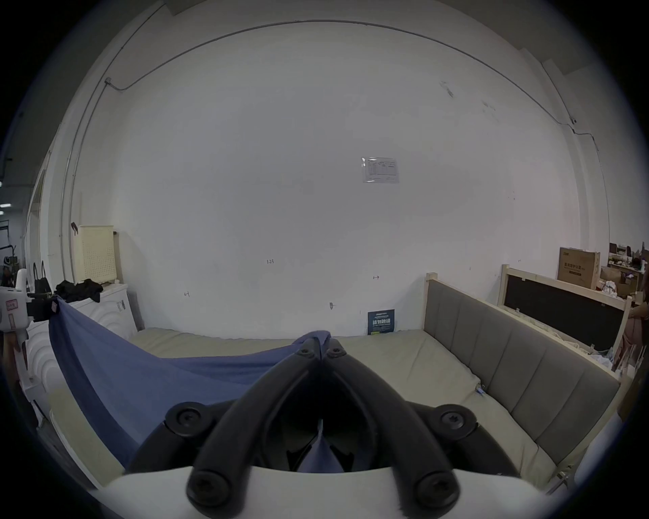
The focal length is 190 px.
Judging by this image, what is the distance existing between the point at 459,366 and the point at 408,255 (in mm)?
688

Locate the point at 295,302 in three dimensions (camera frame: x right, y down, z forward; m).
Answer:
(-0.174, 0.255, 1.104)

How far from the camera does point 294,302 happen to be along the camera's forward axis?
1104 mm

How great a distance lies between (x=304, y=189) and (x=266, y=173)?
24.1cm

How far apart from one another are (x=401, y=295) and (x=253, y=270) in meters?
0.913

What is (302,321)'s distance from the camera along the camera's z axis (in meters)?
1.120

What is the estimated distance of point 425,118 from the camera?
0.976m

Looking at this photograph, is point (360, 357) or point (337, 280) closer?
point (360, 357)

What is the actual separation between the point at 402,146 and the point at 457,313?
100.5cm

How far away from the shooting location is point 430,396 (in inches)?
19.99

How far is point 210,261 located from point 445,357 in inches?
54.30

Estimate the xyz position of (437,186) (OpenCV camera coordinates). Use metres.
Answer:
(0.732, -0.475, 1.046)

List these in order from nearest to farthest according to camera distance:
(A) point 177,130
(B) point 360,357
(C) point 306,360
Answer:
(C) point 306,360 < (B) point 360,357 < (A) point 177,130

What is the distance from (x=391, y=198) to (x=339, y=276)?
55.4 centimetres

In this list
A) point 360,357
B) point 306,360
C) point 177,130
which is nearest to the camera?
point 306,360

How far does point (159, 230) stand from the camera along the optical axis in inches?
40.04

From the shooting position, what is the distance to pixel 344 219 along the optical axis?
1.057 m

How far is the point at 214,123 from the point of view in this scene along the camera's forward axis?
3.076 ft

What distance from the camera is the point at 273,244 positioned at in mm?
1061

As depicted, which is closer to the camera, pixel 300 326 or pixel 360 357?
pixel 360 357

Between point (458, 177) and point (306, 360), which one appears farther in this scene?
point (458, 177)

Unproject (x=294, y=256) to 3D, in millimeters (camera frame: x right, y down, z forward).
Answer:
(-172, -15, 1073)

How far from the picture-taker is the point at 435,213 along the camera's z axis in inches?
42.05
